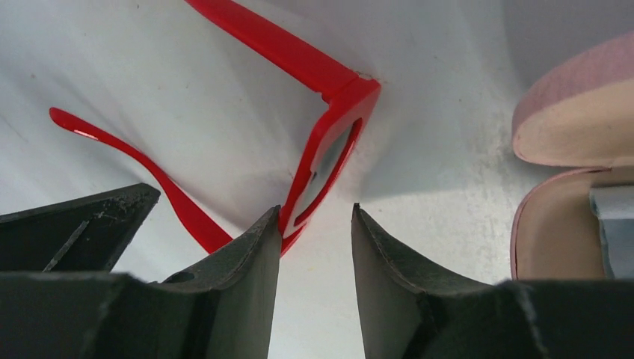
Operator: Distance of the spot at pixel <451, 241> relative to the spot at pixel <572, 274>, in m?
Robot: 0.050
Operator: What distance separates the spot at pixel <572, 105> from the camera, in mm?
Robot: 63
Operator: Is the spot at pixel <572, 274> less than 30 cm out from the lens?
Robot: Yep.
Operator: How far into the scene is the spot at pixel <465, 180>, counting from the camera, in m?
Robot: 0.127
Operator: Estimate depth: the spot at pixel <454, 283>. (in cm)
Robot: 7.0
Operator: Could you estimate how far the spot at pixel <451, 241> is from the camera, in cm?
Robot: 15.0
